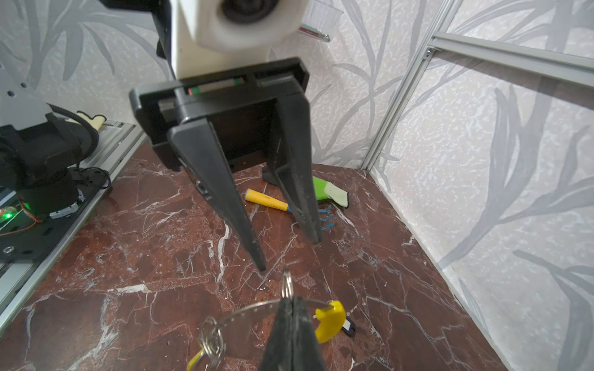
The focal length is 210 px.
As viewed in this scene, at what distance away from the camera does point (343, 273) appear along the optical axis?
1.340ft

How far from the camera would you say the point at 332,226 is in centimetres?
49.9

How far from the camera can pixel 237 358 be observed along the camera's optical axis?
0.891ft

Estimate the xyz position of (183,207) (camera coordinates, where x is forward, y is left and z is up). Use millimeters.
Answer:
(433, 219, -40)

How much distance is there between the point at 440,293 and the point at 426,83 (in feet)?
1.693

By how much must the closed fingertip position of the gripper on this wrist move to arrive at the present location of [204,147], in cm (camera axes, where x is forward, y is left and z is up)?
(0.9, 4.1, 6.9)

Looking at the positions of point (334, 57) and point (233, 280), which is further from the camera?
point (334, 57)

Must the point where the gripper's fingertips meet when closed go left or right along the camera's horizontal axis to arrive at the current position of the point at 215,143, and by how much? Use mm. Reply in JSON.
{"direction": "left", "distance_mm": 36}

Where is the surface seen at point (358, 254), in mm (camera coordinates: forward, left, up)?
(455, -151, -137)

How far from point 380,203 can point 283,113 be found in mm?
578

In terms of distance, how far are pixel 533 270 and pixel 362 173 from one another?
445 mm

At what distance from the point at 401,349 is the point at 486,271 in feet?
0.839

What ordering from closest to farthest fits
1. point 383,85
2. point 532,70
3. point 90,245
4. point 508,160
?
point 90,245 < point 532,70 < point 508,160 < point 383,85

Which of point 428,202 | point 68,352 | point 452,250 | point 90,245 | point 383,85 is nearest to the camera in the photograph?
point 68,352

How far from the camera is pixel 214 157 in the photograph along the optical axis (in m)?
0.104

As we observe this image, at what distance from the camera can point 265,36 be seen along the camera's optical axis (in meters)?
0.078

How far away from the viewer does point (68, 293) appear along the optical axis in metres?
0.279

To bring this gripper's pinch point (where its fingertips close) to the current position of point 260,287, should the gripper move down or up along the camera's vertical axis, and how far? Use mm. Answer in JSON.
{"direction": "down", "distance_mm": 106}

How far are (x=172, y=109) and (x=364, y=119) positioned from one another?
0.691 m

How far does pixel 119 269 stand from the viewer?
1.040ft

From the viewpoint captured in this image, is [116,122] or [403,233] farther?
[116,122]

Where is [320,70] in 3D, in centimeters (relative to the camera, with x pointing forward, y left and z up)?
(59.8, -8.9, 31.2)

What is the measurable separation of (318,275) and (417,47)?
0.643 meters

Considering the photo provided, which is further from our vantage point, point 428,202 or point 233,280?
point 428,202

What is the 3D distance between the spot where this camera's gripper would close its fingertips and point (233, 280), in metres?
0.285

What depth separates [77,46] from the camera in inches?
19.26

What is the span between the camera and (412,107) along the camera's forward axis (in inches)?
25.00
